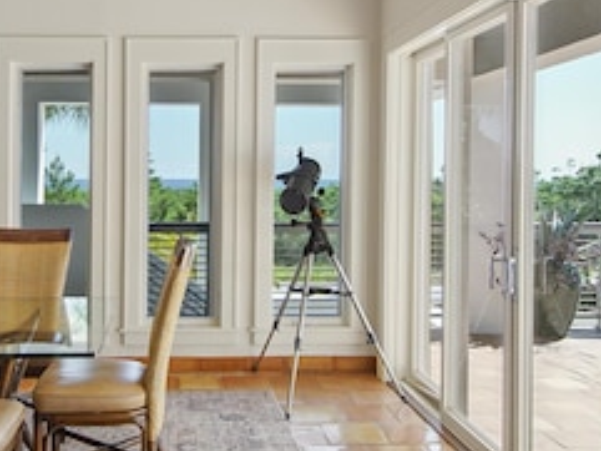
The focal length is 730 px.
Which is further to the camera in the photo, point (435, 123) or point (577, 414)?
point (435, 123)

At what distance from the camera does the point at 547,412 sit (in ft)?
9.78

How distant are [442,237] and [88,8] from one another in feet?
8.11

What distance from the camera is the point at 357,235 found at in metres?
4.67

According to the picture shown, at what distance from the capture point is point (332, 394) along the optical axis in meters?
4.28

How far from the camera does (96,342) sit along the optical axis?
2.67 meters

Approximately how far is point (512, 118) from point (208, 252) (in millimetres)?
2349

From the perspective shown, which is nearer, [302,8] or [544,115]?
[544,115]

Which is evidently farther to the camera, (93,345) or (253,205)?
(253,205)

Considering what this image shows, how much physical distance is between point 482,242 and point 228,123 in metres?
1.77

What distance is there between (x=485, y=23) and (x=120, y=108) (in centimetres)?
220

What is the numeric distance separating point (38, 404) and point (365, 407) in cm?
194

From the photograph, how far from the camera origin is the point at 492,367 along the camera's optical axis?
3450 millimetres

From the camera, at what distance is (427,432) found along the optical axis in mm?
3751

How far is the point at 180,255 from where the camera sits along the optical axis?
274 centimetres

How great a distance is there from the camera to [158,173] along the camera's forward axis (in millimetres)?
4595

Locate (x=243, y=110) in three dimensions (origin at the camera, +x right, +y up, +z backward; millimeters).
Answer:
(-366, 716, -4473)

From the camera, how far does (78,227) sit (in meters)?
4.65

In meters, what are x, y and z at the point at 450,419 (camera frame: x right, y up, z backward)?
(0.70, -0.92, -3.76)

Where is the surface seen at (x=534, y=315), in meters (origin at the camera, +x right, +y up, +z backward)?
(0.88, -0.33, -2.98)

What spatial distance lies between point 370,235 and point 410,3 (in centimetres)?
146
